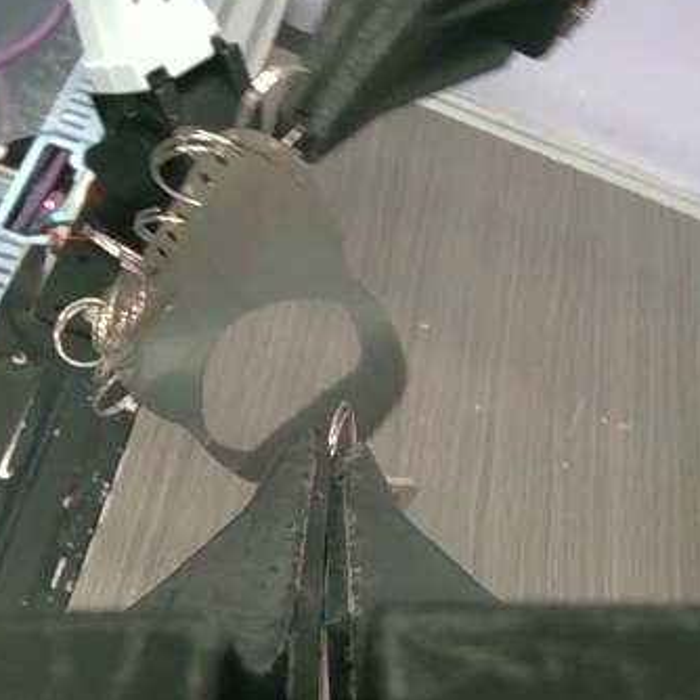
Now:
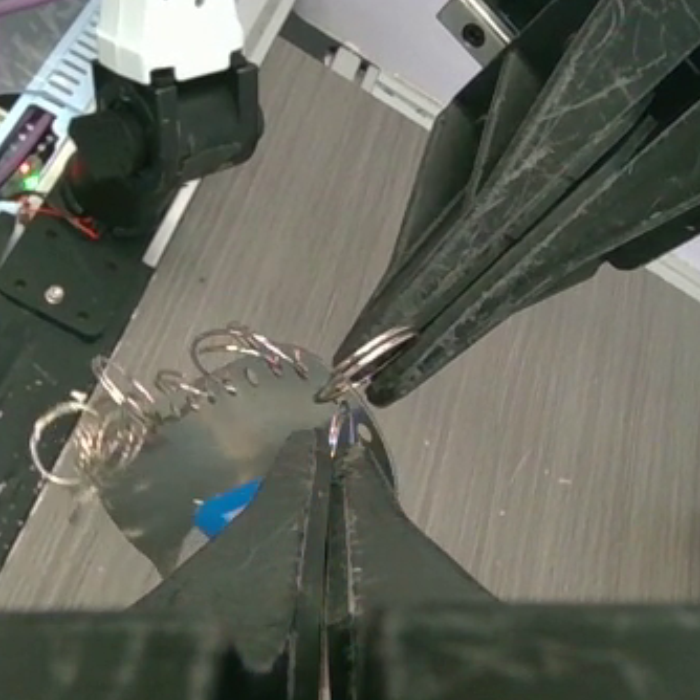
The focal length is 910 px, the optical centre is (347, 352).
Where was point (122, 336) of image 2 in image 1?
[164, 343]
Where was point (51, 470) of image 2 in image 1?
[112, 480]
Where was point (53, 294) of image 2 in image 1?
[91, 313]
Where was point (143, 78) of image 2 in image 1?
[141, 86]
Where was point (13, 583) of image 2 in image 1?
[92, 589]
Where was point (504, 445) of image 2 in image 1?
[556, 399]
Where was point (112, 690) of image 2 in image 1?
on the gripper
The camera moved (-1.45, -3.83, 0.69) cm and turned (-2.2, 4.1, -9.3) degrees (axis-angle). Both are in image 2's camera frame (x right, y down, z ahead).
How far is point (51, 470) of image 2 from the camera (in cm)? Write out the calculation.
In image 1: (112, 480)
Lens distortion: small
Corrected for the turn = (112, 480) rotated by (2.2, -4.1, 9.3) degrees = (27, 401)
Parallax in y = 401 - 470 = -69 px
Pixels from centre = 401 - 352 = 49 px
Depth = (focal length · move down - pixels from centre · move ahead) / parallax = (910 · (-3.83) - 49 · 0.69) / (-69) = (-3485.3 - 33.81) / (-69) = -3519.11 / (-69) = 51.0 cm
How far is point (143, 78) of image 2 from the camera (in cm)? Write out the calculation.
In image 1: (141, 86)
Lens distortion: small
Corrected for the turn = (141, 86) rotated by (2.2, -4.1, 9.3) degrees = (119, 6)
Parallax in y = 6 - 78 = -72 px
Pixels from centre = 6 - 352 = -346 px
Depth = (focal length · move down - pixels from centre · move ahead) / parallax = (910 · (-3.83) - (-346) · 0.69) / (-72) = (-3485.3 - (-238.74)) / (-72) = -3246.56 / (-72) = 45.1 cm
